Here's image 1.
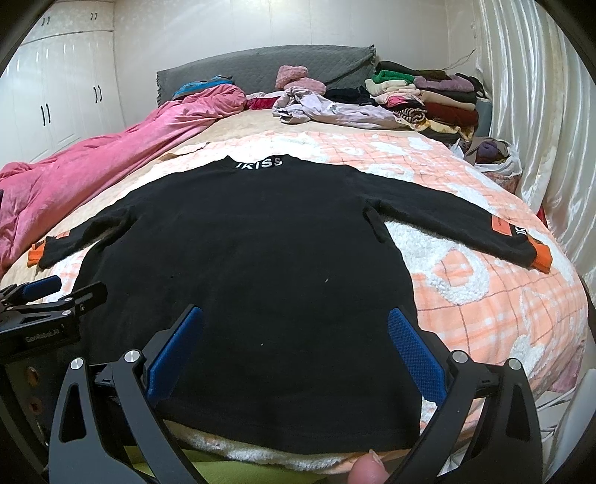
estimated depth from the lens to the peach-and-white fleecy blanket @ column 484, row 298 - 17.9 cm
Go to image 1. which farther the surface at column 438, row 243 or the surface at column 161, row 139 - the surface at column 161, row 139
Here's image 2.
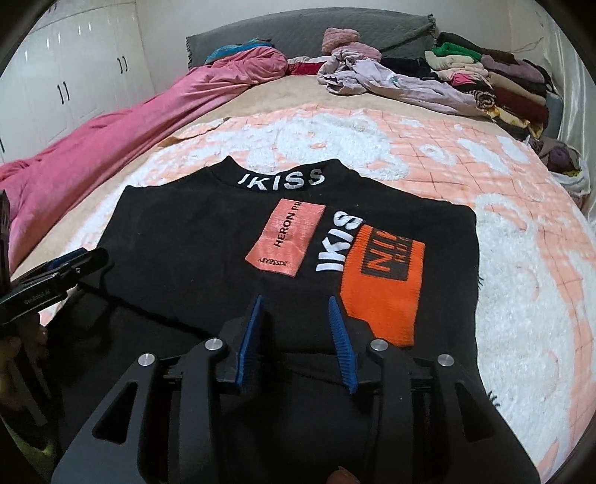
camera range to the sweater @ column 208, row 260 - 16.3 cm
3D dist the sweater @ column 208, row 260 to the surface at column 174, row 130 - 66.4 cm
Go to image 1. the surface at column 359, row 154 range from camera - 51.5 cm
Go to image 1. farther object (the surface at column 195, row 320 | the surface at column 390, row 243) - the surface at column 390, row 243
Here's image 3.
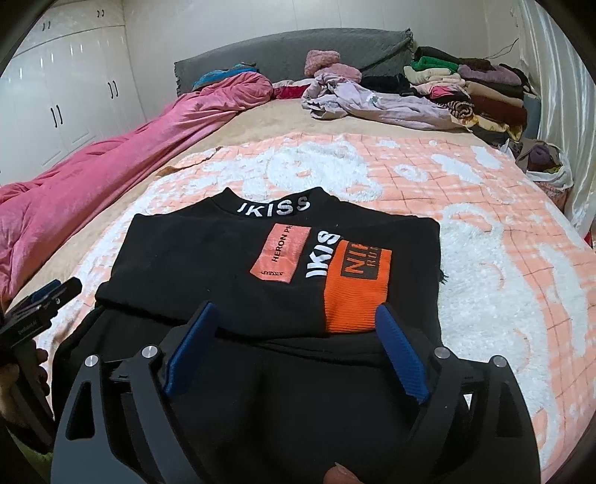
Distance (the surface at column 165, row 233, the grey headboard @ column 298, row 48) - 194.3 cm
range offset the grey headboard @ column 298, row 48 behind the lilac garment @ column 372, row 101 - 62.0 cm
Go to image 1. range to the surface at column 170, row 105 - 124.9 cm
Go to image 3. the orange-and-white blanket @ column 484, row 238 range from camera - 21.3 cm
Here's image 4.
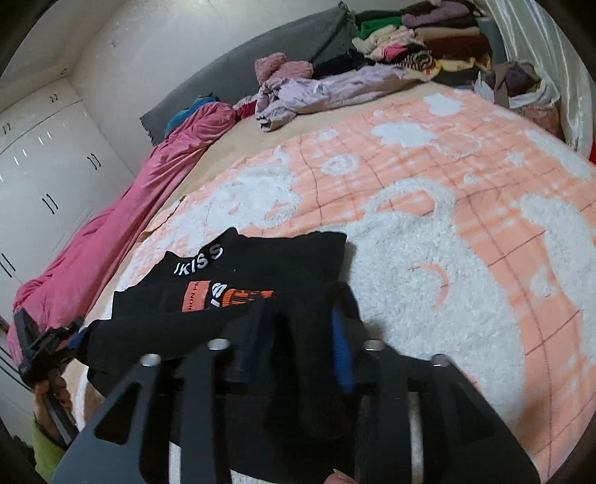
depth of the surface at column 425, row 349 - 11.7 cm
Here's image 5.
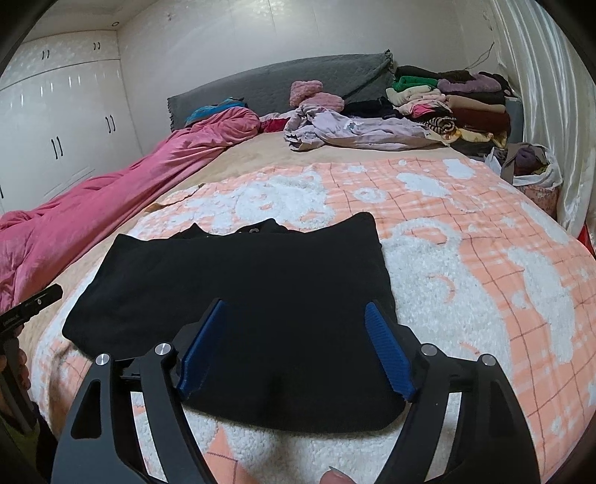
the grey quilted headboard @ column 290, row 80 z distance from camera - 158.3 cm
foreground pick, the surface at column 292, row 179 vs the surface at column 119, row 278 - the surface at column 119, row 278
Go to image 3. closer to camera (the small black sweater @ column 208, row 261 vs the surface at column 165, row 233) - the small black sweater @ column 208, row 261
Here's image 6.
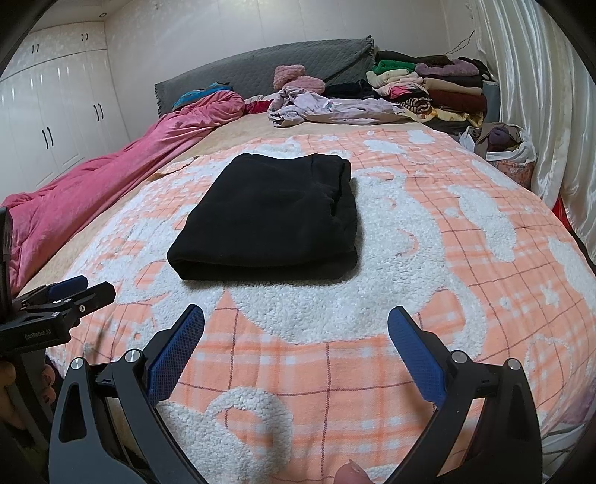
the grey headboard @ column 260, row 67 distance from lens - 157.5 cm
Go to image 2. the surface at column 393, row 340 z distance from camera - 11.2 cm
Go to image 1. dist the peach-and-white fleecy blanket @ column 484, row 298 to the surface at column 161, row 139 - 105.8 cm
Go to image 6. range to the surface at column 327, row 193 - 25.3 cm
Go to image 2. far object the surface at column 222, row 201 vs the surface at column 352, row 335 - the surface at column 222, row 201
